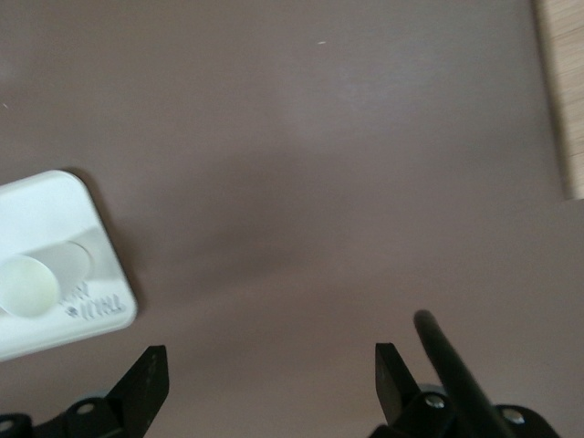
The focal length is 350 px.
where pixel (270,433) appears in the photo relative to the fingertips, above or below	below
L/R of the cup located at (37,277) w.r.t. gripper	left
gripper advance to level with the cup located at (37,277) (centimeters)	21.2
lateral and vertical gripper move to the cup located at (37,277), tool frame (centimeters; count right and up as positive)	-26.2, -2.6
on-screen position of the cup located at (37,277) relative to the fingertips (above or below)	above
